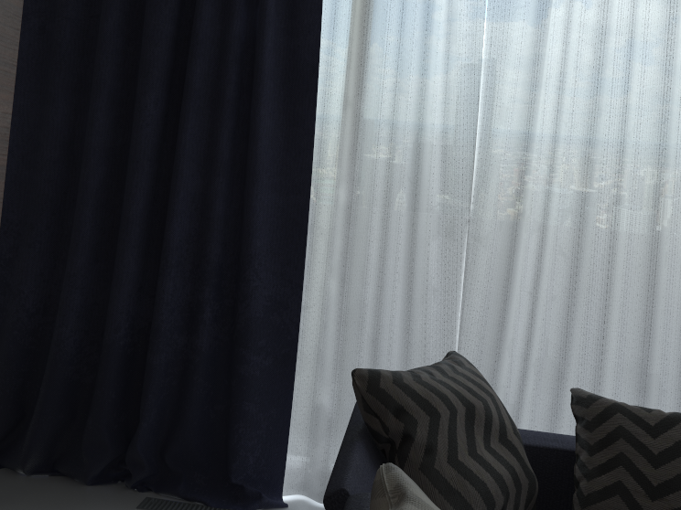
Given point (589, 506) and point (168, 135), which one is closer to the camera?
point (589, 506)

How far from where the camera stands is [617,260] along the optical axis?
299 cm

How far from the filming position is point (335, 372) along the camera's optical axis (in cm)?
310

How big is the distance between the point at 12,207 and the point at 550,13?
2188 mm

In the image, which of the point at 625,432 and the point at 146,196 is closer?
the point at 625,432

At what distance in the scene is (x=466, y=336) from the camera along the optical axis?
3.06 meters

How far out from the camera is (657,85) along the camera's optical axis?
292cm

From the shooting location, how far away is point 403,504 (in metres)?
1.34

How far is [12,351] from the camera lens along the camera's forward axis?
314cm

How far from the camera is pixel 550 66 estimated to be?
3006 millimetres

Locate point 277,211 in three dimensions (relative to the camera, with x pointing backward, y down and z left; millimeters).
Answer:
(-3048, -165, 237)

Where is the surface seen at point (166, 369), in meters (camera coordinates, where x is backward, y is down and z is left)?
(-3.10, 0.43, 0.66)

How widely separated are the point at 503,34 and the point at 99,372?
199cm

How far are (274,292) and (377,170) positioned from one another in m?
0.61

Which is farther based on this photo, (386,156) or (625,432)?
(386,156)

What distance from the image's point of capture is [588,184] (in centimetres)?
294

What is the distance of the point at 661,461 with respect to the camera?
2254mm

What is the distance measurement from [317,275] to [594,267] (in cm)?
103

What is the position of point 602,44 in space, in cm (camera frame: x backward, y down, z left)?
(-290, -77, -96)

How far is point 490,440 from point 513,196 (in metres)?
1.10

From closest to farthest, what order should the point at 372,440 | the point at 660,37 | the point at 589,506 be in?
the point at 372,440 → the point at 589,506 → the point at 660,37

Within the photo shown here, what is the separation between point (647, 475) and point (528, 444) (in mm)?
331

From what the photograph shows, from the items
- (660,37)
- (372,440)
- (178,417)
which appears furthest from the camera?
(178,417)
